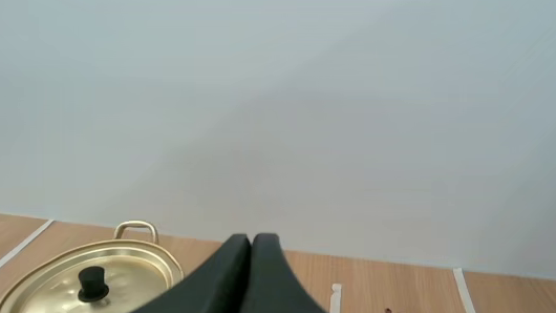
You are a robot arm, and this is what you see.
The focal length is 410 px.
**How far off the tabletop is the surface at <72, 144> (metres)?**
0.135 meters

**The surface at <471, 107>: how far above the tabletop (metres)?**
0.232 meters

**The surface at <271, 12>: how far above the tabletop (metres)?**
0.325 meters

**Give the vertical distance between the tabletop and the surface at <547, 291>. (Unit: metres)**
0.000 meters

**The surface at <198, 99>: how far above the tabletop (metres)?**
0.215 meters

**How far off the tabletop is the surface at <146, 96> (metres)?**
0.214 meters

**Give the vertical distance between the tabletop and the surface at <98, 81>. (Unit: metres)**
0.231 meters

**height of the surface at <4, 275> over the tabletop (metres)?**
0.000 meters

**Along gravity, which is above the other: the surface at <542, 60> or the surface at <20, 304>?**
the surface at <542, 60>

